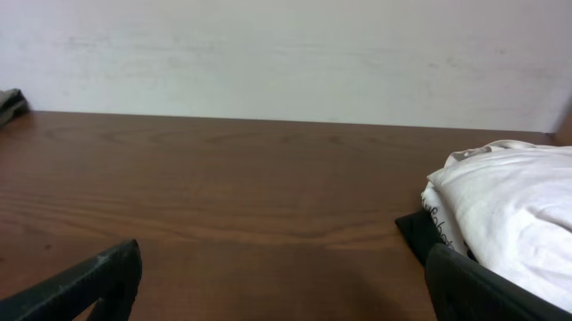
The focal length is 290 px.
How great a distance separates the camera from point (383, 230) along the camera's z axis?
0.343 metres

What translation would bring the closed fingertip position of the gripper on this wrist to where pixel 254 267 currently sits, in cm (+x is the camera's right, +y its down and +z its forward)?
(-2.9, 7.5, 19.7)

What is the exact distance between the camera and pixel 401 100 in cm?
57.7

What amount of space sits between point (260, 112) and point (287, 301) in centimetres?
41.4

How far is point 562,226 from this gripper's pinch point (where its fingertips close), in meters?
0.214

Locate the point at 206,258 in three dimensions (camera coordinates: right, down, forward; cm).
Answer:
(-8.0, 10.3, 30.0)

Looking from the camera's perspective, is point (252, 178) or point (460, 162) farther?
point (252, 178)

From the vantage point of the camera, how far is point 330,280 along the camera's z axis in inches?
11.09

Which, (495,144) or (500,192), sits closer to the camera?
(500,192)

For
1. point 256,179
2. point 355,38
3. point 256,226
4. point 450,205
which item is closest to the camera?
point 450,205

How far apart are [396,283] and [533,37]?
0.529 m

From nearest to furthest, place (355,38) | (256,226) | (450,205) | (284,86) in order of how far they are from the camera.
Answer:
(450,205) < (256,226) < (355,38) < (284,86)

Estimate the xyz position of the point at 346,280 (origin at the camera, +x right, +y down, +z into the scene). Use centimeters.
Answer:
(6.1, 11.9, 28.2)

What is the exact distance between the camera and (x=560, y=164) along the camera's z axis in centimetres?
24.0

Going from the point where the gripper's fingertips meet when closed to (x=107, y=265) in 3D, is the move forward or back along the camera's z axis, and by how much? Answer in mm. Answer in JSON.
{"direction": "back", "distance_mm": 17}

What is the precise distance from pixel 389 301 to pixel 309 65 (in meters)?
0.426

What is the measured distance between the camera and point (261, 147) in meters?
0.508

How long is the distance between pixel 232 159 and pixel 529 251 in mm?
377

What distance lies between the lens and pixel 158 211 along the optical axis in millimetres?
359

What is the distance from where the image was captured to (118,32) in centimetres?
53.9

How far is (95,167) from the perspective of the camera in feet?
1.438

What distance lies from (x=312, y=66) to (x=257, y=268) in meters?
0.398

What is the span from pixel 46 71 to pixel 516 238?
2.575 feet

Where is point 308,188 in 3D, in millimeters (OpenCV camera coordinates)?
(36, 41, 408)

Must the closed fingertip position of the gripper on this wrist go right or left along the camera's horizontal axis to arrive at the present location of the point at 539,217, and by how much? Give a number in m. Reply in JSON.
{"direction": "right", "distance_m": 0.183}

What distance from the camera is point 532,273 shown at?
191mm
